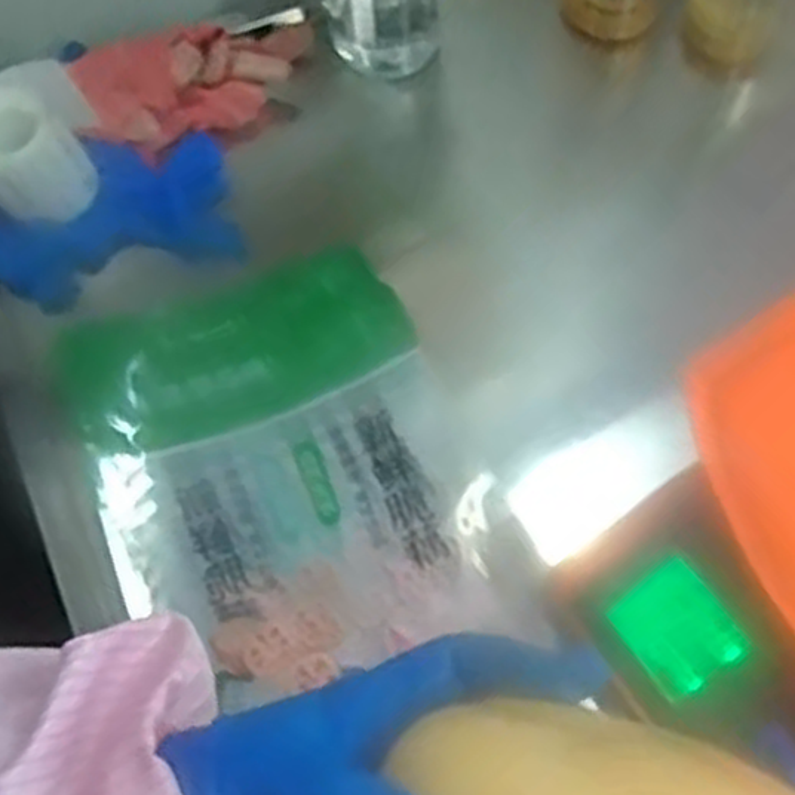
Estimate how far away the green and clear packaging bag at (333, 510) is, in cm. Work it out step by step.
Endpoints: (61, 338), (551, 643)
True span: about 32.9 cm
Span in the image = sqrt((551 - 61)^2 + (643 - 338)^2) = 577 px
Focal length: about 1090 px
Distance from the camera = focal length * true span / span in the image = 1090 * 32.9 / 577 = 62.2 cm
